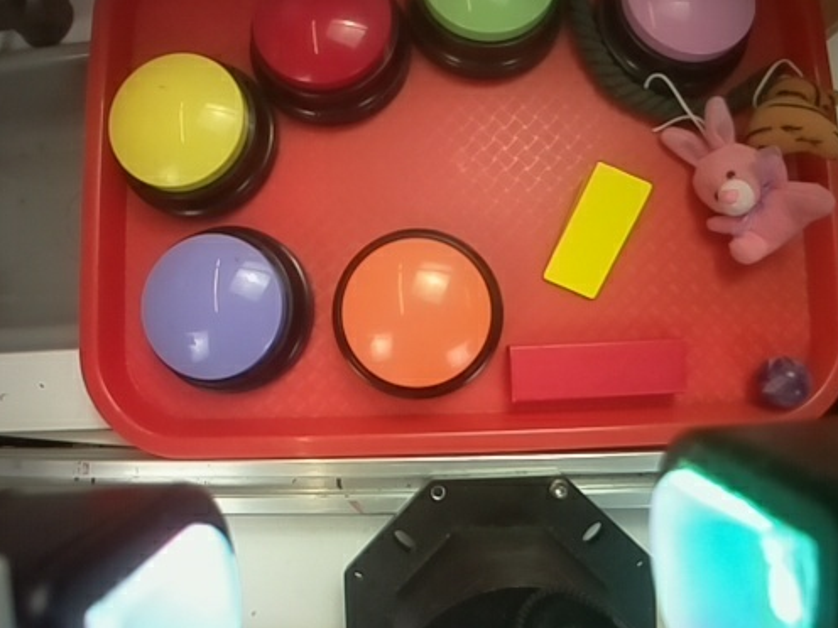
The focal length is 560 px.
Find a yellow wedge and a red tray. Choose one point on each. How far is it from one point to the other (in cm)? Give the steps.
Yellow wedge: pixel (597, 230), depth ~ 28.4 cm
Red tray: pixel (480, 412), depth ~ 29.1 cm
Offset in the image plane ~ 11.1 cm
Depth offset = 29.1 - 28.4 = 0.7 cm
Total distance = sqrt(offset in the image plane**2 + depth offset**2) = sqrt(11.1**2 + 0.7**2) = 11.1 cm
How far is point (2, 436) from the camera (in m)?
0.292
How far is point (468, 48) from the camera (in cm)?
28.6
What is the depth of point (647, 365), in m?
0.285
